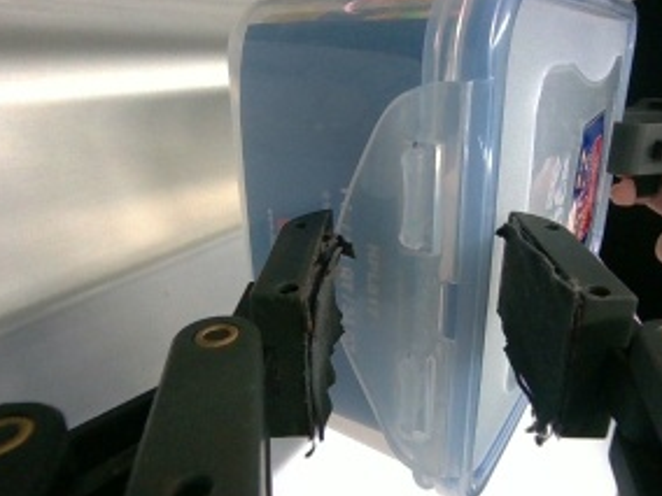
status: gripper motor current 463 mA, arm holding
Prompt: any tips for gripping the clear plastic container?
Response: Squeeze it gently and keep the jaws from catching on the side clip so it doesn't pop open.

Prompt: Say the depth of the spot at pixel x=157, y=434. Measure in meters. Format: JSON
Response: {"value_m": 0.055}

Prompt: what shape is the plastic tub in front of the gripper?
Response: rectangular box, rounded corners

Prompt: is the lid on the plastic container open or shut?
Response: looks shut

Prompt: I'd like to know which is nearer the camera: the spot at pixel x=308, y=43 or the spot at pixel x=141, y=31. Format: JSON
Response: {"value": "spot at pixel x=308, y=43"}

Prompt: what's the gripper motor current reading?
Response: The gripper motor current is 463 mA.

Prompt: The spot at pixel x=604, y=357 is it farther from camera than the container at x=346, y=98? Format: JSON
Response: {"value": false}

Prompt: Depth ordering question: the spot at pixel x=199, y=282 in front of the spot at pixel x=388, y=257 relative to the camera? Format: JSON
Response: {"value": false}

